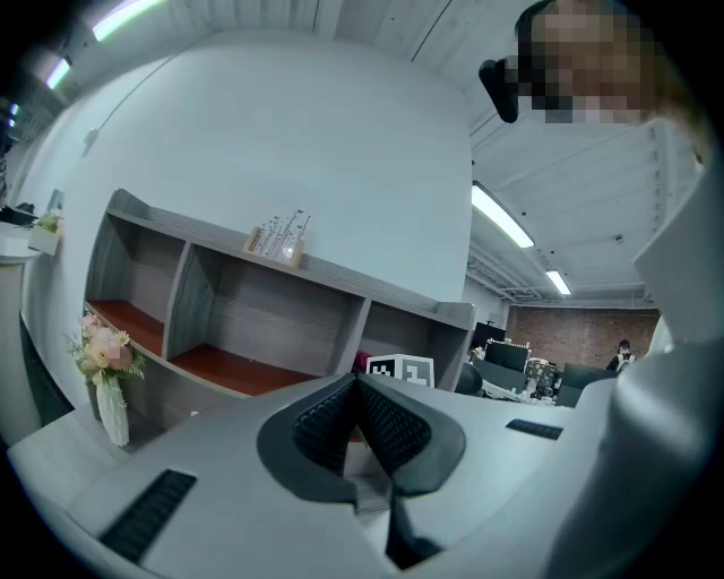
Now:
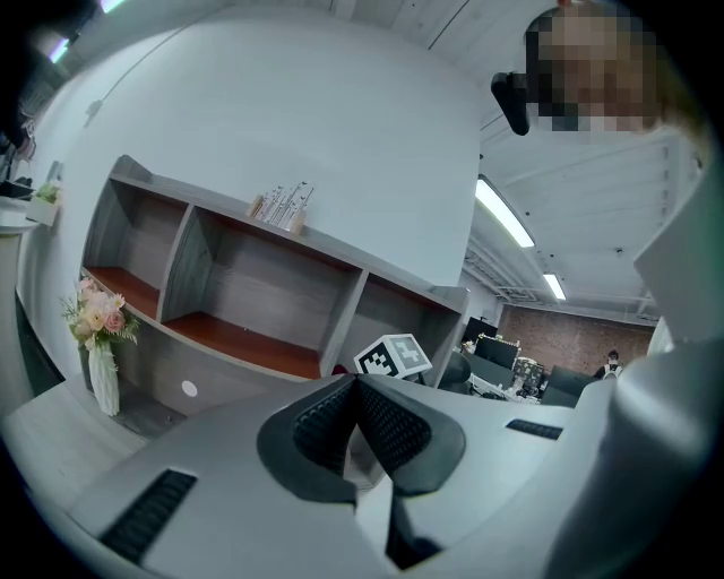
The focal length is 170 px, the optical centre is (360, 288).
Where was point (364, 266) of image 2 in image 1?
[366, 293]
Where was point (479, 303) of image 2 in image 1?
[484, 308]
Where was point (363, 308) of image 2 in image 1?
[368, 331]
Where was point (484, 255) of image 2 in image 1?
[485, 258]
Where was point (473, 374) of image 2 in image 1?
[485, 381]
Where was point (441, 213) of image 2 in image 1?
[439, 227]
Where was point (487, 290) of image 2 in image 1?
[491, 293]
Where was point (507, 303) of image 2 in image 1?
[512, 304]
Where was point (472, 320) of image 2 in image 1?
[479, 325]
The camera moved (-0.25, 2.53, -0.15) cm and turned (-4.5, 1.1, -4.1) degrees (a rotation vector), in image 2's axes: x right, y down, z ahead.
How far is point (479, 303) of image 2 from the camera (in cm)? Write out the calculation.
Match in image 1: (484, 308)
Lens distortion: too large to triangulate
Depth ≈ 396.3 cm
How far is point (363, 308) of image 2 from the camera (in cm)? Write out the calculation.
Match in image 1: (368, 331)
Lens distortion: small
With the camera's turn undone = (368, 331) rotated by (4.5, -1.1, 4.1) degrees = (362, 317)
Parallax in y = 317 − 308 = 9 px, too small to triangulate
Depth ≈ 42.4 cm
